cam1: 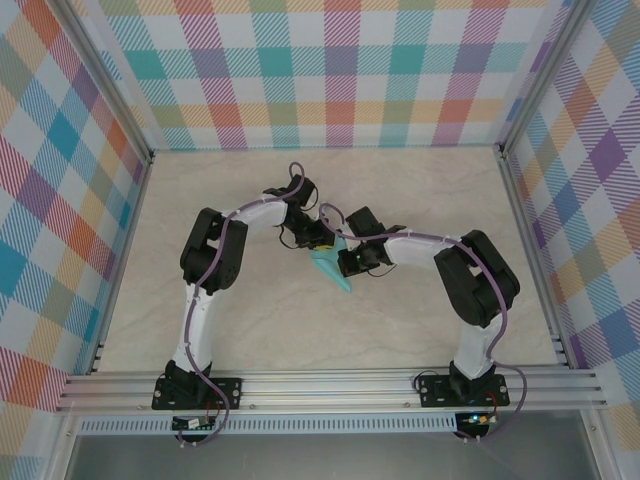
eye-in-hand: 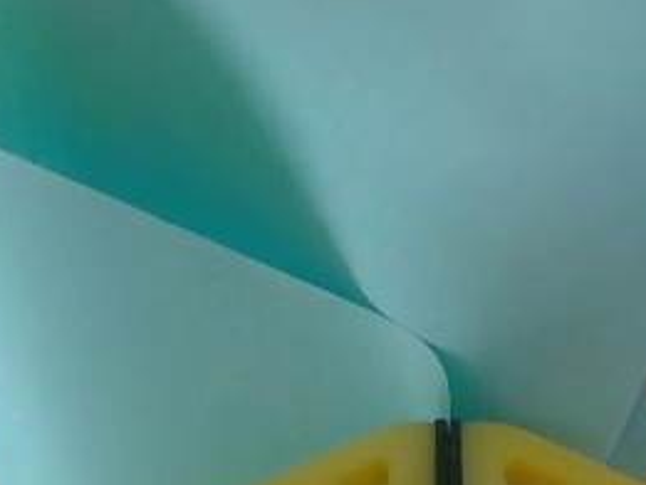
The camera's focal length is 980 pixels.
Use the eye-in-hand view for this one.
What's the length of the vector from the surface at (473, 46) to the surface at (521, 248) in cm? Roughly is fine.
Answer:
The estimated distance from the surface at (521, 248) to the surface at (473, 46) is 2 cm.
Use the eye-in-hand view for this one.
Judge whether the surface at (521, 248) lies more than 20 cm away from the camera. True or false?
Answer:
False
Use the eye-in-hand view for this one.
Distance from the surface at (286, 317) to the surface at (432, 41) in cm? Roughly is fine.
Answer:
The surface at (286, 317) lies at a distance from the surface at (432, 41) of about 3 cm.
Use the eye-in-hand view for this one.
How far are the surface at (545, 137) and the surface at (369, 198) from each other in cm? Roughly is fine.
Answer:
A string stretched from the surface at (545, 137) to the surface at (369, 198) would measure 2 cm.
